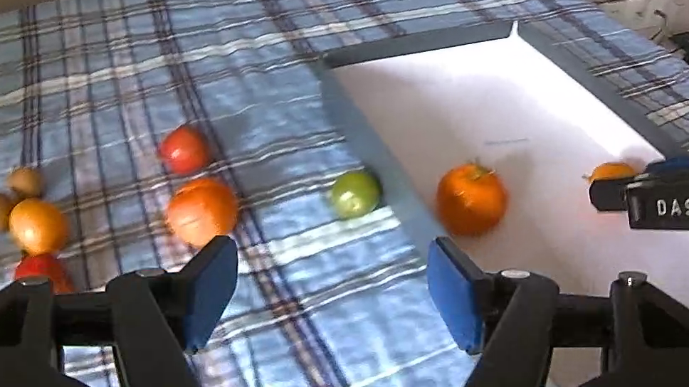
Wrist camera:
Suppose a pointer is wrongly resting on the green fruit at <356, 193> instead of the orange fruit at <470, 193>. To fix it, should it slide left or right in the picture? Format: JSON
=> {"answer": "right"}
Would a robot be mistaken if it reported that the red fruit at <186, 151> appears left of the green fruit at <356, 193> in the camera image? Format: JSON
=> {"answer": "no"}
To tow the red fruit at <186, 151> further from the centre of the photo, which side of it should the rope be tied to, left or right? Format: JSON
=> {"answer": "left"}
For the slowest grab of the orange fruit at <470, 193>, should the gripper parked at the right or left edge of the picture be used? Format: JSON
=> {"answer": "left"}
